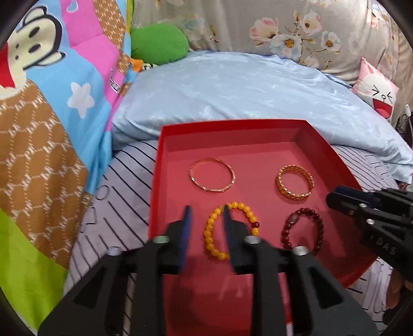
Say the depth of the green cushion located at (x=157, y=44). Answer: about 56.5 cm
Distance from the surface at (x=73, y=202) to the green cushion located at (x=157, y=44)? Answer: about 76.0 cm
distance camera the light blue quilt located at (x=232, y=85) Answer: about 36.2 cm
Depth reading at the surface at (x=73, y=202)? Answer: about 15.4 cm
The red tray located at (x=177, y=129) nearer to the lens than the surface at (x=256, y=222)? Answer yes or no. Answer: no
If I'm looking through this camera, how far away is the surface at (x=222, y=184)? Answer: about 20.0 cm
